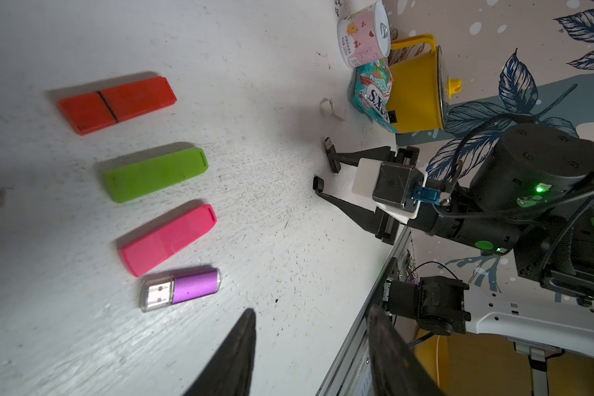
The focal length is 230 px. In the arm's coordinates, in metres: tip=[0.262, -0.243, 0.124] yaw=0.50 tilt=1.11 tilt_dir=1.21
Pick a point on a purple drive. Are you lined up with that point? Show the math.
Purple drive: pixel (195, 286)
Where the gripper would land if it went straight down: (181, 282)
Gap right in the picture: about 0.010 m
Gap up in the picture: about -0.004 m
Picture right, in the arm's axes = (cos(yaw), sin(yaw)) = (cos(0.50), sin(0.50)) = (0.878, 0.479)
Picture up, in the arm's axes = (-sin(yaw), cos(yaw)) = (-0.479, 0.878)
Move = gap right * picture right + gap up * picture up = 0.010 * (0.878, 0.479) + (-0.004) * (-0.479, 0.878) = (0.011, 0.001) m
Goal = tip + move = (0.262, -0.243) + (0.011, 0.001) = (0.273, -0.242) m
Distance to move = sqrt(0.011^2 + 0.001^2) = 0.011 m
Lined up (within 0.02 m)? 0.011 < 0.02, so yes
